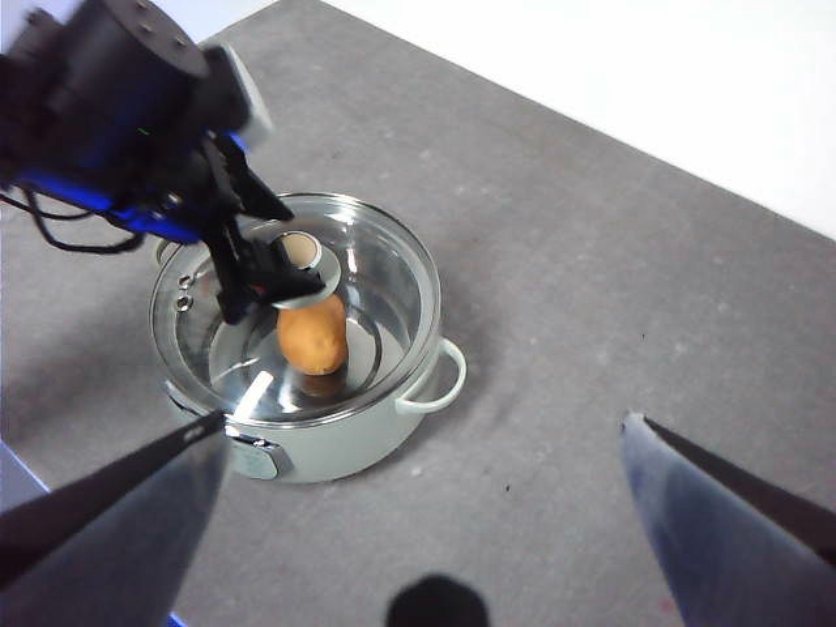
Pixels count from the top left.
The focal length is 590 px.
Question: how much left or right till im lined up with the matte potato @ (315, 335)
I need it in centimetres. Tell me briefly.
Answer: Around 9.8 cm left.

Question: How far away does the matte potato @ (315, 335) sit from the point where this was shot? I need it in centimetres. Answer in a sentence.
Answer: The camera is 51.7 cm from the matte potato @ (315, 335).

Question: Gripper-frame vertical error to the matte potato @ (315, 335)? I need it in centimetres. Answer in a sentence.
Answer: The TCP, moving up or down in the tool frame to center on the matte potato @ (315, 335), needs to go 13.4 cm down.

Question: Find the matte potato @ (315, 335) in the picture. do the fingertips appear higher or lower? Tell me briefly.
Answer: The fingertips are lower in the picture.

